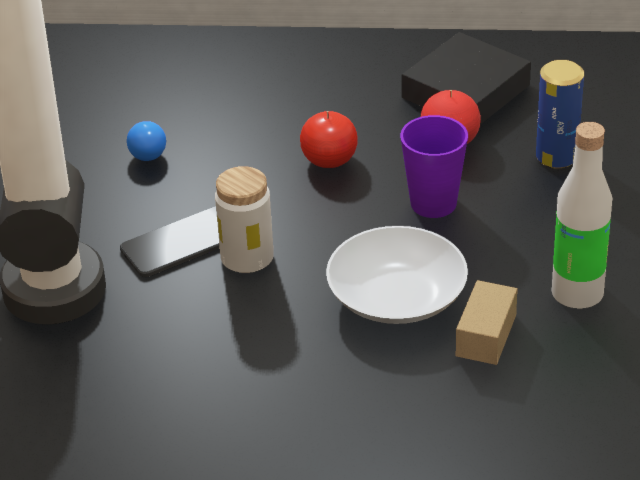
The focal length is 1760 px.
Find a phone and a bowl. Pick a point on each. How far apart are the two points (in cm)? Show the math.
Phone: at (173, 243), depth ≈ 211.9 cm
Bowl: at (397, 274), depth ≈ 206.8 cm
Offset in the image plane ≈ 26.9 cm
Depth offset = 211.9 - 206.8 = 5.1 cm
Straight-line distance = sqrt(offset in the image plane^2 + depth offset^2) = sqrt(26.9^2 + 5.1^2) = 27.4 cm
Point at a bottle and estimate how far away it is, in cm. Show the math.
Location: (582, 224)
Opposite edges: (557, 213), (610, 216)
Size in pixels = sqrt((610 - 557)^2 + (216 - 213)^2) = 53 px
Physical size ≈ 5.8 cm
Distance = focal length * physical size / size in pixels = 1760 * 5.8 / 53 = 192.6 cm
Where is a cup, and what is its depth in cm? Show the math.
Location: (433, 163)
Opposite edges: (421, 215), (437, 115)
Size in pixels = sqrt((437 - 421)^2 + (215 - 115)^2) = 101 px
Physical size ≈ 12.3 cm
Distance = focal length * physical size / size in pixels = 1760 * 12.3 / 101 = 214.3 cm
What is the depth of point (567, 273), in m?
1.990
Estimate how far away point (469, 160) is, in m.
2.237
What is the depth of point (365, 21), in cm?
269.9
